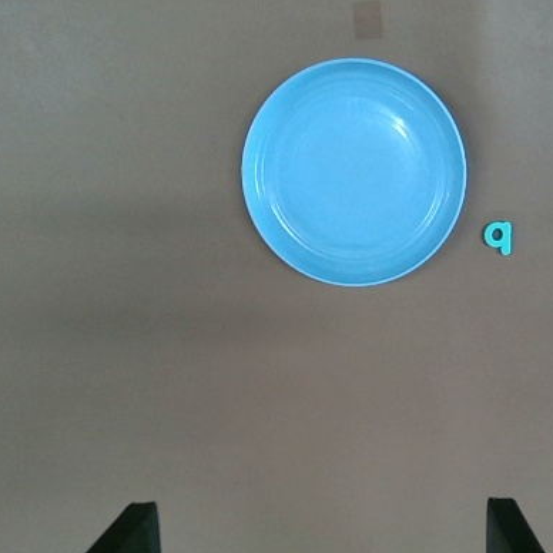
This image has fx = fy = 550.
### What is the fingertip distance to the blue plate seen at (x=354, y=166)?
0.385m away.

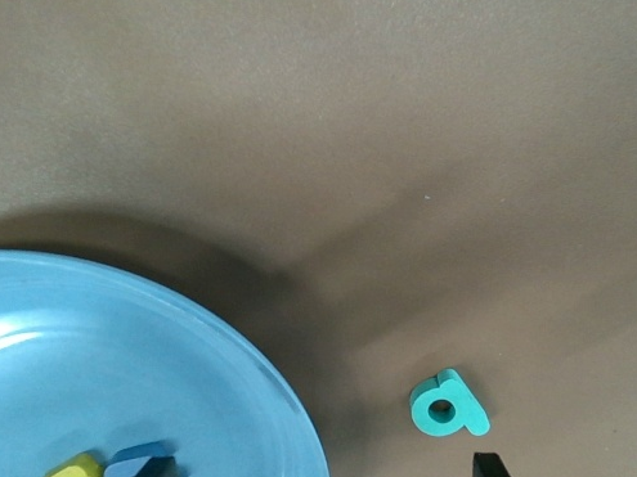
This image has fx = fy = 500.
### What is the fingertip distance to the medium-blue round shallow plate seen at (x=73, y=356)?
0.102m away.

